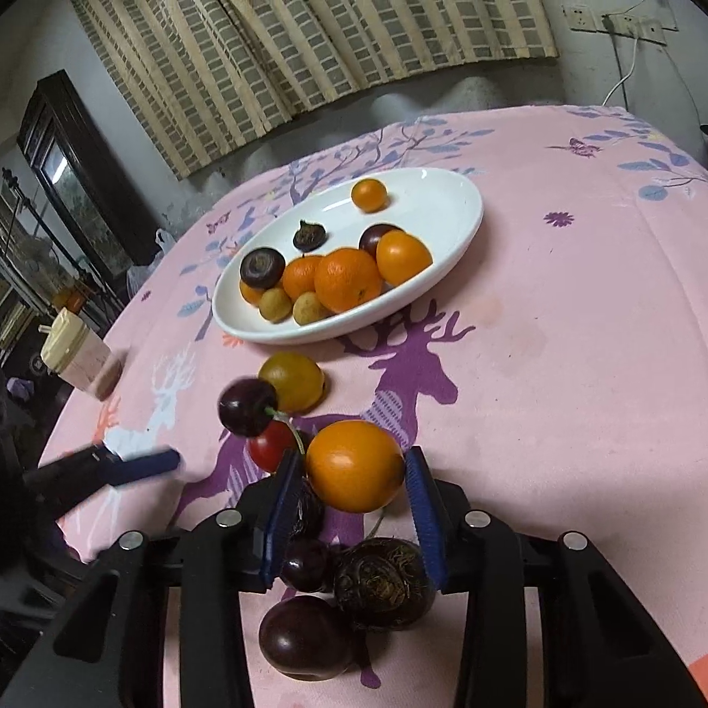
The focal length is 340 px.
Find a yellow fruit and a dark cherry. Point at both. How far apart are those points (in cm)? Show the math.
Yellow fruit: pixel (293, 382), depth ≈ 19.3 cm
Dark cherry: pixel (246, 406), depth ≈ 14.5 cm
Difference in the image plane ≈ 1.6 cm
Depth difference = 19.3 - 14.5 = 4.8 cm
Total distance = √(difference in the image plane² + depth difference²) = √(1.6² + 4.8²) = 5.1 cm
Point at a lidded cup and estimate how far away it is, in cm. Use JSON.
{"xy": [78, 354], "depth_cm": 32.0}
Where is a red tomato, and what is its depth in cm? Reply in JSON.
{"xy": [271, 450], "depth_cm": 17.4}
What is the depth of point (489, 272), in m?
0.21
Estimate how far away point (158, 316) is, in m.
0.42
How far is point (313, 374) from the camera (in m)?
0.20
